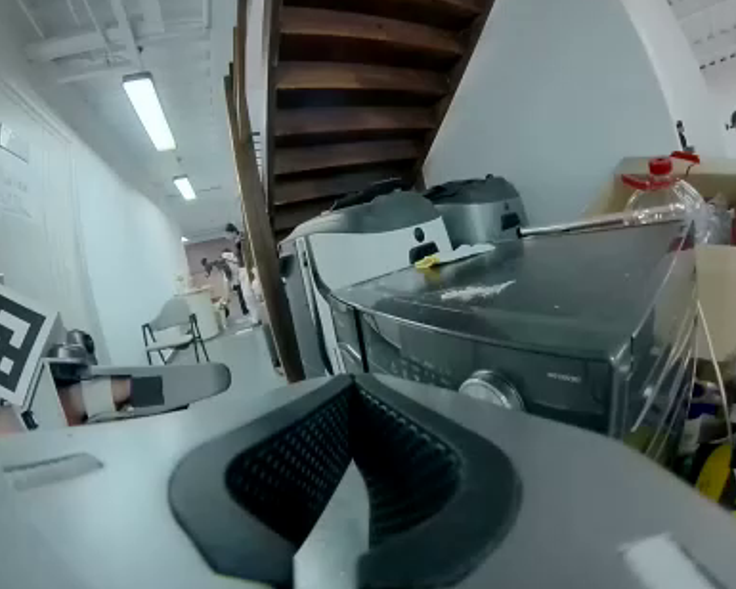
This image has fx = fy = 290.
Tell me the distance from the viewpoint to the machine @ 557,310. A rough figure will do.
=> The depth is 252 mm.
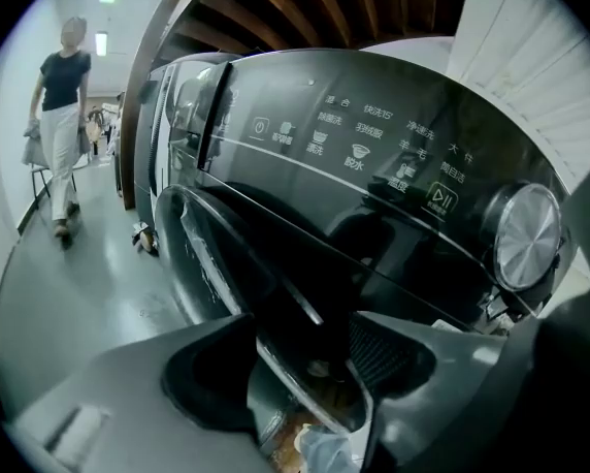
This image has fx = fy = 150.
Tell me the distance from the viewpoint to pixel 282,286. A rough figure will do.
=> The depth is 89 mm.
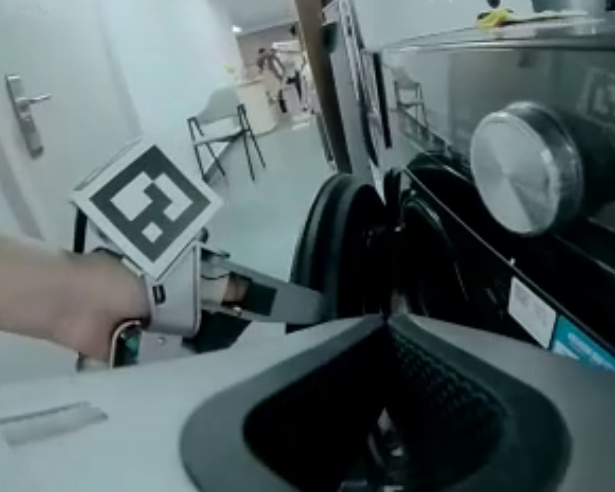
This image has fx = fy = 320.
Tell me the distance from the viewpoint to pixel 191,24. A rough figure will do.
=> The depth is 2970 mm.
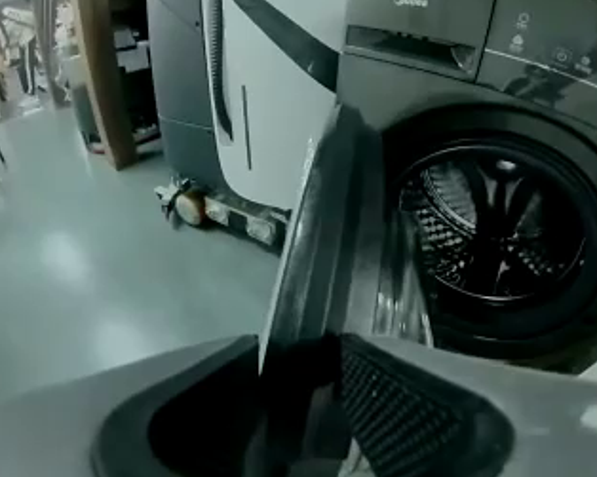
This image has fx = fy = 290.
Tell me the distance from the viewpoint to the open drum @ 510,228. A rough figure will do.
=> The depth is 735 mm.
